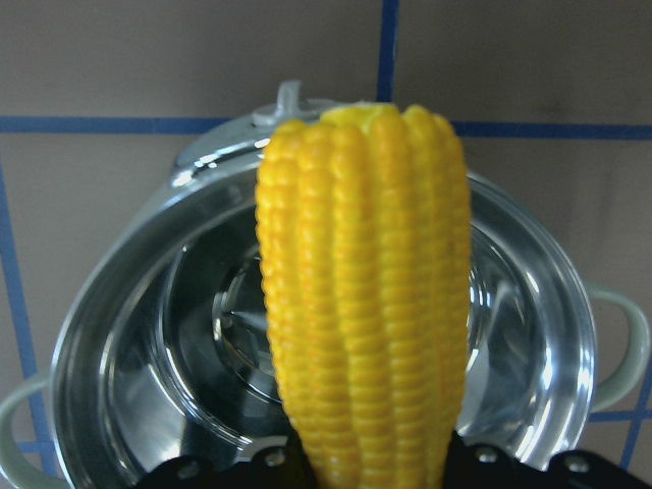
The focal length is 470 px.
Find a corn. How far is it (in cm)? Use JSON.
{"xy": [363, 209], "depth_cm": 9.0}
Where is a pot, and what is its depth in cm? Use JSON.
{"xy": [161, 376], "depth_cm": 26.2}
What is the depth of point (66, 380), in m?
0.195
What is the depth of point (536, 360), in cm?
21.6
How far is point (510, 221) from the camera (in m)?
0.195
